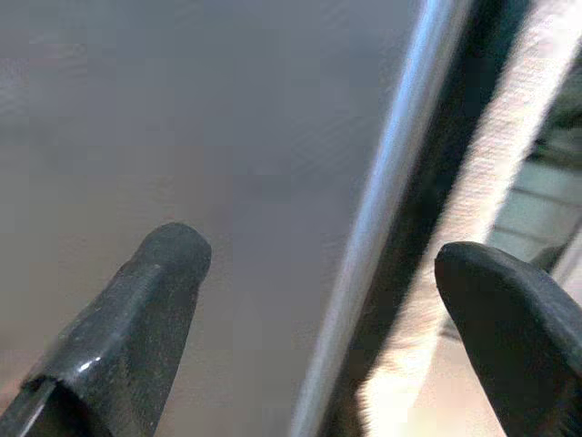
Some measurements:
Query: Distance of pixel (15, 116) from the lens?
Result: It's roughly 13.9 cm from the lens.
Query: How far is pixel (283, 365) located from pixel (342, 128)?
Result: About 10.1 cm, straight-line.
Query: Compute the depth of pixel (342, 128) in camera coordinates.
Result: Pixel (342, 128) sits about 11.7 cm away.
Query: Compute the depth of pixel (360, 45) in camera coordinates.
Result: 10.7 cm.
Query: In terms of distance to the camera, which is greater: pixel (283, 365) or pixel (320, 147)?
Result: Pixel (283, 365) sits farther back.
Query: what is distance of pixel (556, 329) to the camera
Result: 6.1 cm from the camera.
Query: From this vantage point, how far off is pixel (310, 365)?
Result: Estimated at 15.6 cm.
